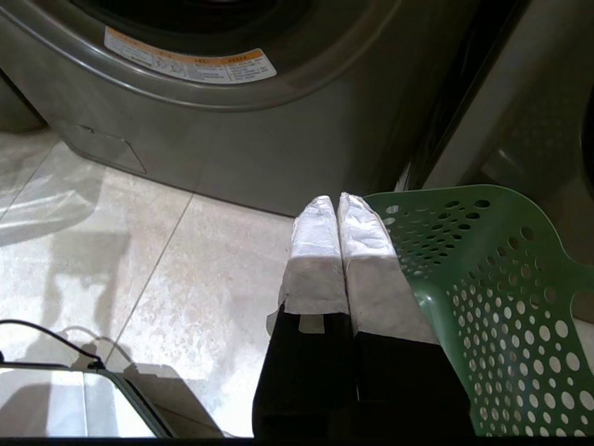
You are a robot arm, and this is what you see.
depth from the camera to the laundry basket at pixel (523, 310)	539 mm.
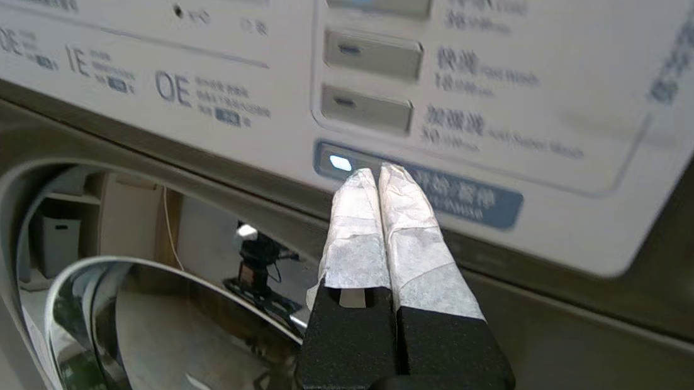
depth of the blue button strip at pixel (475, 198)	128 mm.
